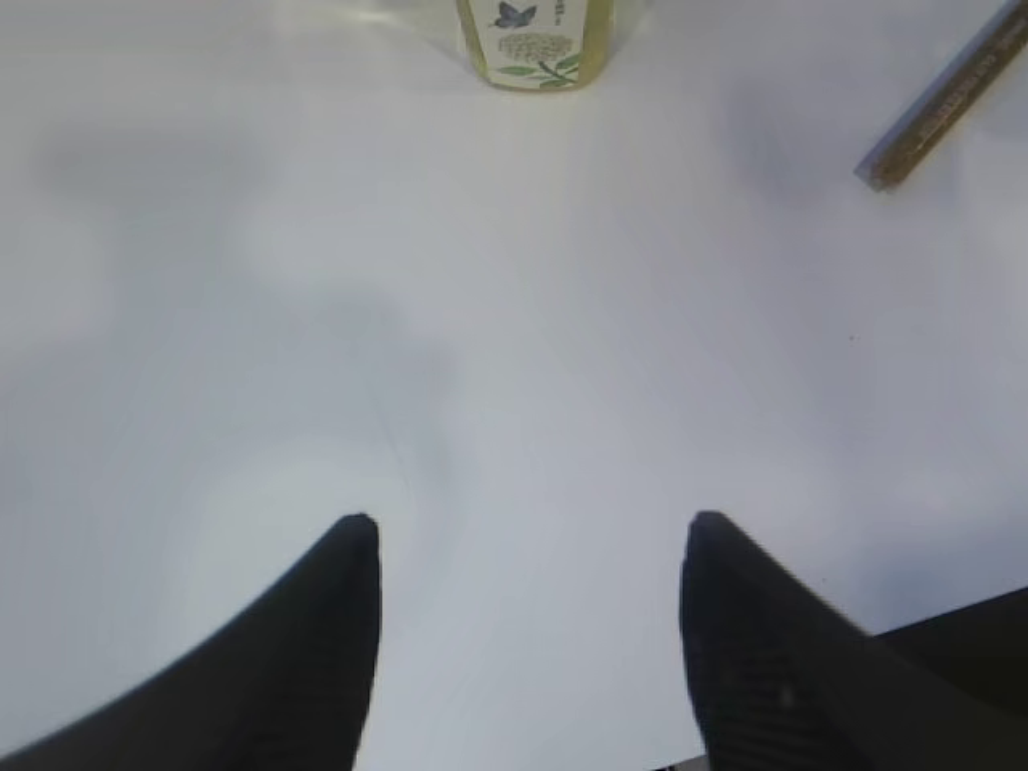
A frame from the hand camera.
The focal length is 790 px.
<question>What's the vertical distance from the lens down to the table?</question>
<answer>about 0.347 meters</answer>
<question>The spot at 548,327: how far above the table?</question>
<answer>about 0.000 meters</answer>
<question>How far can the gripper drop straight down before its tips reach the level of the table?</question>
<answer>about 0.225 meters</answer>
